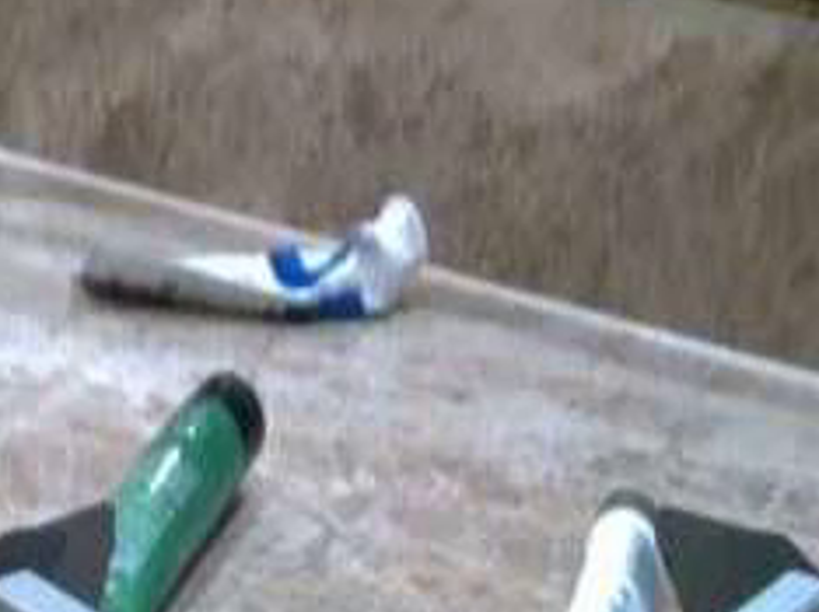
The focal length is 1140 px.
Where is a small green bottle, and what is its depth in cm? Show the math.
Pixel: (187, 491)
Edges: (128, 468), (222, 530)
Apparent span = sqrt((222 - 128)**2 + (530 - 468)**2) = 113 px
Actual span ~ 3.0 cm
Distance = focal length * actual span / apparent span = 1140 * 3.0 / 113 = 30.3 cm
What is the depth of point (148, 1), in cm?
59.3
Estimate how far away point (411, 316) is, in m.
0.511
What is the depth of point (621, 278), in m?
0.548
